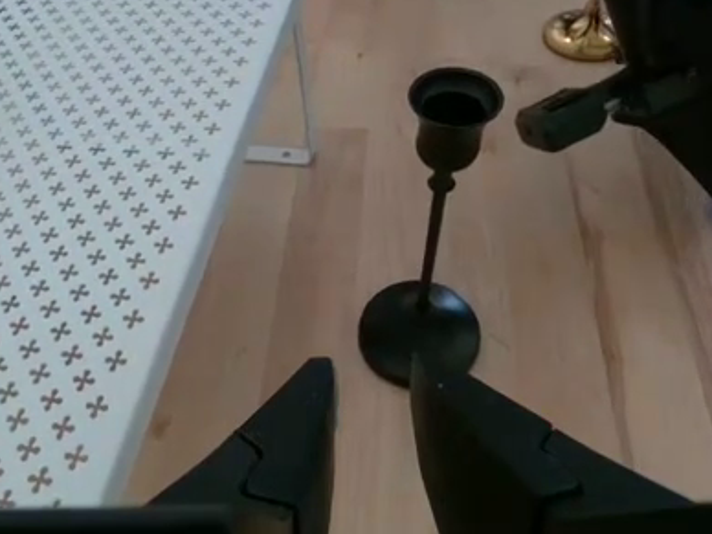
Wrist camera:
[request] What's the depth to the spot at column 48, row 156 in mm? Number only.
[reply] 247
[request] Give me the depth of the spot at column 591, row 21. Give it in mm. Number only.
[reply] 500
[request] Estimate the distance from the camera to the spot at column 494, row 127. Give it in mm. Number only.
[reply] 453
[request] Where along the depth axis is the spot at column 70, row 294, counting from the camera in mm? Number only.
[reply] 204
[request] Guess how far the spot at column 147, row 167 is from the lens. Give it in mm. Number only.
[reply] 240
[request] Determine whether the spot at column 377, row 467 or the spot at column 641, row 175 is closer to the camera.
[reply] spot at column 377, row 467
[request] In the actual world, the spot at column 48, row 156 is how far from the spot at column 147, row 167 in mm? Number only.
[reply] 48
